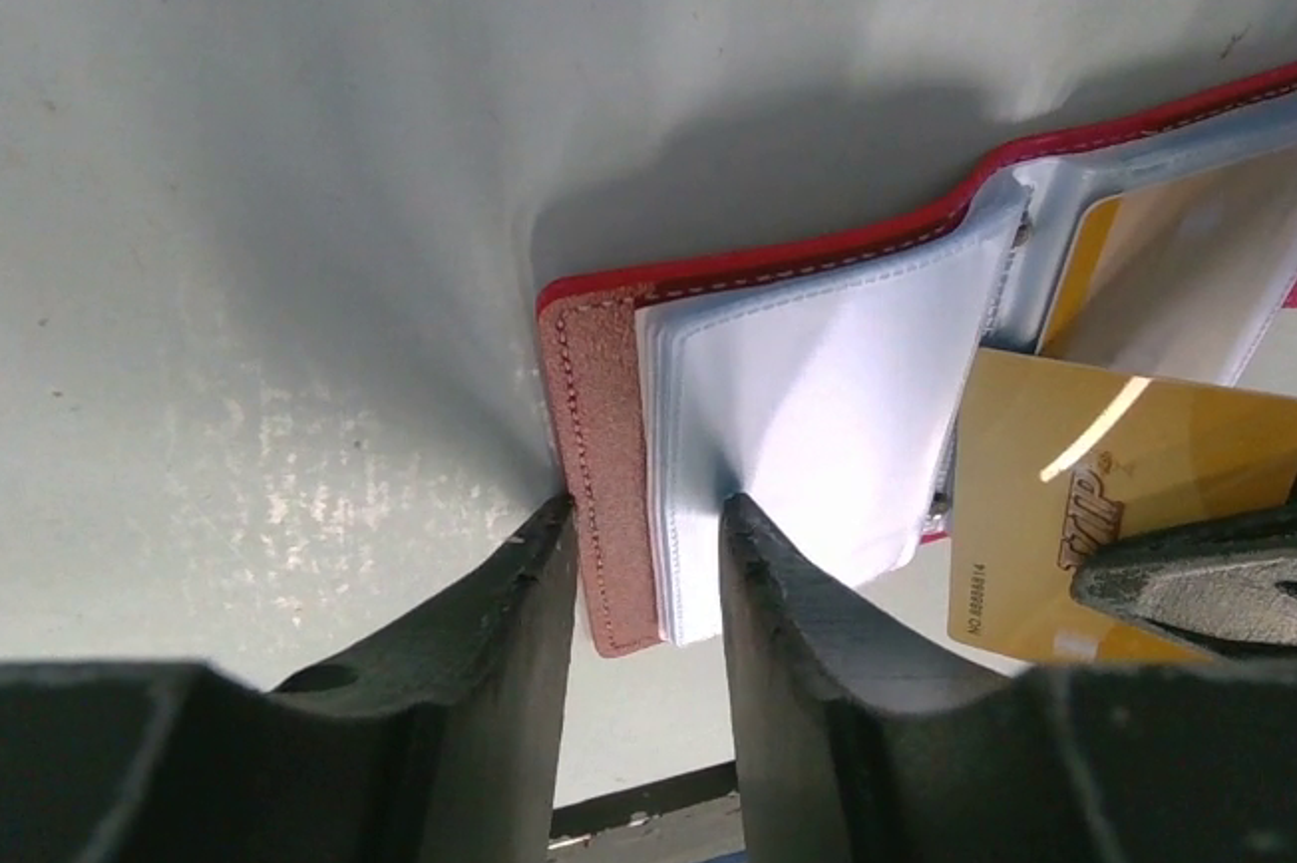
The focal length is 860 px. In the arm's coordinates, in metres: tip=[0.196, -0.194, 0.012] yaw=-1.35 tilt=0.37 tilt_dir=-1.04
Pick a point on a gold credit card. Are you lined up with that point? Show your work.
Gold credit card: pixel (1105, 454)
Going straight down, the gripper lands at: (641, 514)
Offset right in the image ~ 0.084 m
Offset up in the image ~ 0.003 m
Image right, in the arm's axes = (cos(yaw), sin(yaw)) = (cos(-1.35), sin(-1.35)) = (0.219, -0.976)
Image up, in the arm's axes = (-sin(yaw), cos(yaw)) = (0.976, 0.219)
Move = offset right * image right + offset up * image up = 0.084 * (0.219, -0.976) + 0.003 * (0.976, 0.219) = (0.021, -0.081) m
Goal = tip + move = (0.196, -0.194) + (0.021, -0.081) = (0.217, -0.275) m
Length of the move = sqrt(0.021**2 + (-0.081)**2) = 0.084 m
Lined up (within 0.02 m)? 0.084 >= 0.02, so no
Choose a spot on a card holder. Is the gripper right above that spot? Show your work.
Card holder: pixel (1063, 164)
Going straight down, the gripper lands at: (641, 514)
Offset right in the image ~ 0.070 m
Offset up in the image ~ 0.053 m
Image right, in the arm's axes = (cos(yaw), sin(yaw)) = (cos(-1.35), sin(-1.35)) = (0.219, -0.976)
Image up, in the arm's axes = (-sin(yaw), cos(yaw)) = (0.976, 0.219)
Move = offset right * image right + offset up * image up = 0.070 * (0.219, -0.976) + 0.053 * (0.976, 0.219) = (0.067, -0.057) m
Goal = tip + move = (0.196, -0.194) + (0.067, -0.057) = (0.263, -0.251) m
Length of the move = sqrt(0.067**2 + (-0.057)**2) = 0.088 m
Lined up (within 0.02 m)? 0.088 >= 0.02, so no
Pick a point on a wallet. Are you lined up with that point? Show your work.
Wallet: pixel (758, 364)
Going straight down, the gripper lands at: (641, 514)
Offset right in the image ~ 0.017 m
Offset up in the image ~ 0.032 m
Image right, in the arm's axes = (cos(yaw), sin(yaw)) = (cos(-1.35), sin(-1.35)) = (0.219, -0.976)
Image up, in the arm's axes = (-sin(yaw), cos(yaw)) = (0.976, 0.219)
Move = offset right * image right + offset up * image up = 0.017 * (0.219, -0.976) + 0.032 * (0.976, 0.219) = (0.035, -0.010) m
Goal = tip + move = (0.196, -0.194) + (0.035, -0.010) = (0.231, -0.204) m
Length of the move = sqrt(0.035**2 + (-0.010)**2) = 0.036 m
Lined up (within 0.02 m)? 0.036 >= 0.02, so no
